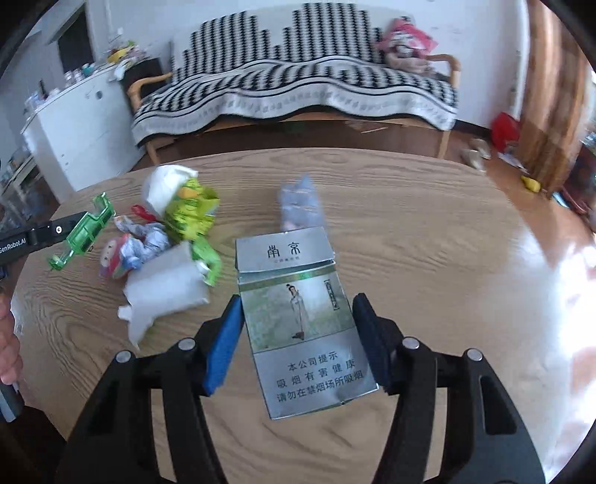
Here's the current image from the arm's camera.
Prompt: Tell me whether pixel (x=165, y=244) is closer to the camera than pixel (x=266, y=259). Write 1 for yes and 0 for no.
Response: 0

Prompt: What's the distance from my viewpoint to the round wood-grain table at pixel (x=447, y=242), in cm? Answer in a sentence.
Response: The distance from the camera to the round wood-grain table at pixel (x=447, y=242) is 23.0cm.

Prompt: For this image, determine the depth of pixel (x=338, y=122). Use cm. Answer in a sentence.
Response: From the lens, pixel (x=338, y=122) is about 146.3cm away.

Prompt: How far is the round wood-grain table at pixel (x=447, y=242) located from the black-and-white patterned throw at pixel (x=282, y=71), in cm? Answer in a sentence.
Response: From the round wood-grain table at pixel (x=447, y=242) to the black-and-white patterned throw at pixel (x=282, y=71) it is 98.9cm.

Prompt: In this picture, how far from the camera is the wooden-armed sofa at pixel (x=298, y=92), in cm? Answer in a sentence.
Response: The range from the camera to the wooden-armed sofa at pixel (x=298, y=92) is 77.6cm.

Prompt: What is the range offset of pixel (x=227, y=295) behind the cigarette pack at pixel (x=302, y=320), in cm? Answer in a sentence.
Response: Seen from the camera, pixel (x=227, y=295) lies further off than the cigarette pack at pixel (x=302, y=320) by about 9.9cm.

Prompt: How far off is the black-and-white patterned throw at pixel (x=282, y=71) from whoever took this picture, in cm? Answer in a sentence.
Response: The black-and-white patterned throw at pixel (x=282, y=71) sits 80.2cm from the camera.

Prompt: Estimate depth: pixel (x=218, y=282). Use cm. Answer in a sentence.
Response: Pixel (x=218, y=282) lies at roughly 22.0cm from the camera.

